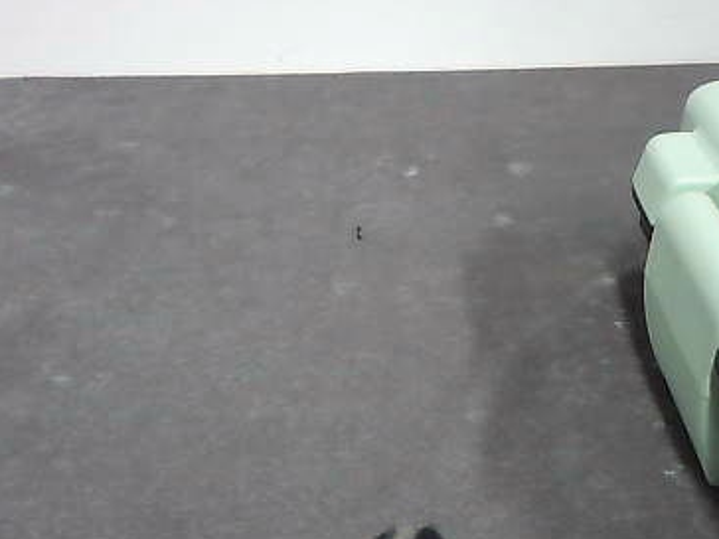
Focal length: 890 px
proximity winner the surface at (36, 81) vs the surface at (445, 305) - The surface at (445, 305).
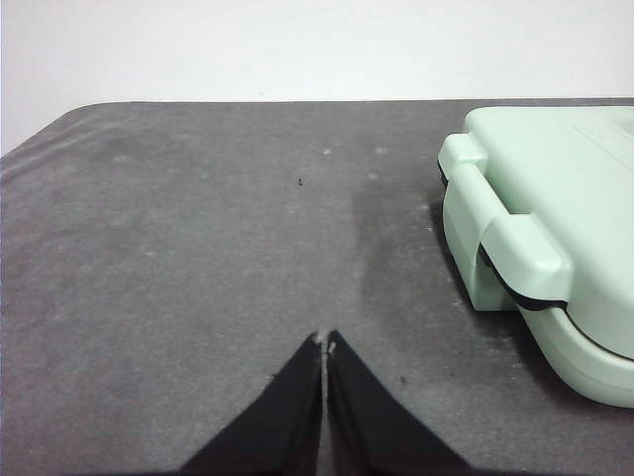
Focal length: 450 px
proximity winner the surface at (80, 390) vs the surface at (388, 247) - The surface at (80, 390).
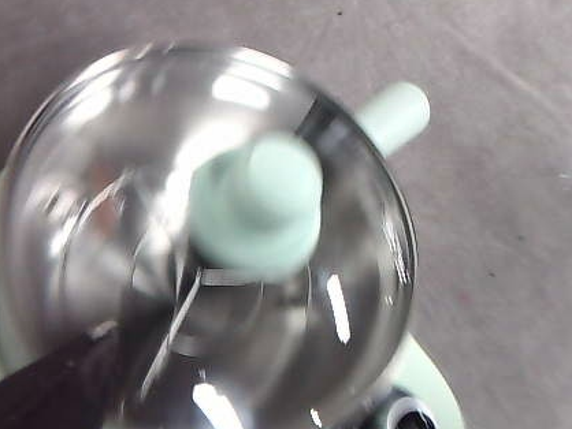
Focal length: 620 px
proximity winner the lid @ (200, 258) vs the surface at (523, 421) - The lid @ (200, 258).
